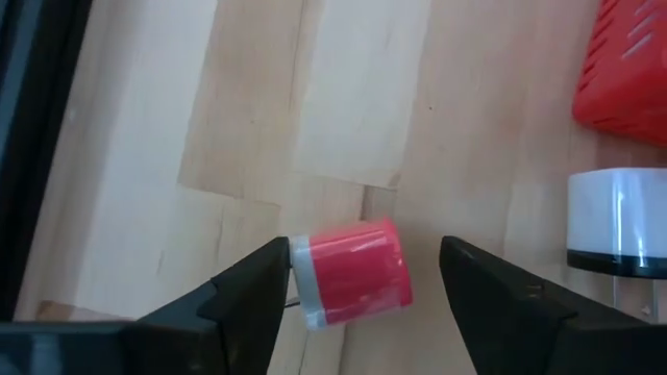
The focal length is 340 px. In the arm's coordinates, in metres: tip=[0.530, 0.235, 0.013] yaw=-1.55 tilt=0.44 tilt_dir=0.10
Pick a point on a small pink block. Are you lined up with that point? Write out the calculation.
Small pink block: pixel (352, 272)
Where the gripper would land: (367, 249)
Gap right in the picture: about -0.005 m
Gap up in the picture: about -0.006 m
Picture right, in the arm's axes = (cos(yaw), sin(yaw)) = (cos(-1.55), sin(-1.55)) = (0.021, -1.000)
Picture up, in the arm's axes = (-sin(yaw), cos(yaw)) = (1.000, 0.021)
Move = gap right * picture right + gap up * picture up = -0.005 * (0.021, -1.000) + (-0.006) * (1.000, 0.021) = (-0.006, 0.005) m
Goal = tip + move = (0.530, 0.235) + (-0.006, 0.005) = (0.524, 0.240) m
Length of the move = sqrt((-0.006)^2 + 0.005^2) = 0.008 m
Lined up (within 0.02 m)? 0.008 < 0.02, so yes
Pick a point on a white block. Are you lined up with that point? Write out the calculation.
White block: pixel (620, 221)
Where the gripper would land: (367, 249)
Gap right in the picture: about 0.079 m
Gap up in the picture: about 0.008 m
Picture right, in the arm's axes = (cos(yaw), sin(yaw)) = (cos(-1.55), sin(-1.55)) = (0.021, -1.000)
Picture up, in the arm's axes = (-sin(yaw), cos(yaw)) = (1.000, 0.021)
Move = gap right * picture right + gap up * picture up = 0.079 * (0.021, -1.000) + 0.008 * (1.000, 0.021) = (0.010, -0.079) m
Goal = tip + move = (0.530, 0.235) + (0.010, -0.079) = (0.540, 0.156) m
Length of the move = sqrt(0.010^2 + (-0.079)^2) = 0.080 m
Lined up (within 0.02 m)? 0.080 >= 0.02, so no
